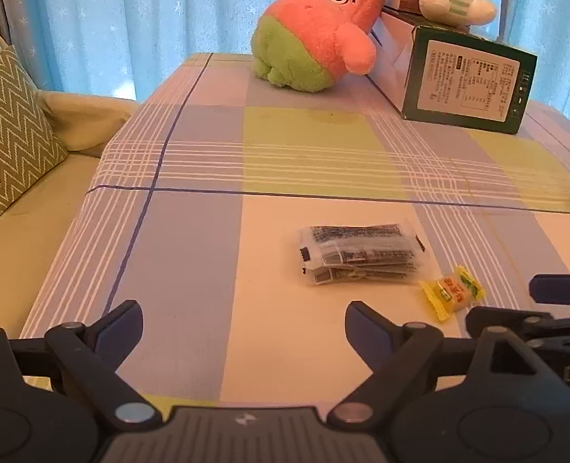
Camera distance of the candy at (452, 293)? 22.6 cm.
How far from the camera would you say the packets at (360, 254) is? 23.0 cm.
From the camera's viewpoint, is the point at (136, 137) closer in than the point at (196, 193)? No.
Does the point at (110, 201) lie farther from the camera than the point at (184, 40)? No.
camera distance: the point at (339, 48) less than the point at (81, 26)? Yes.
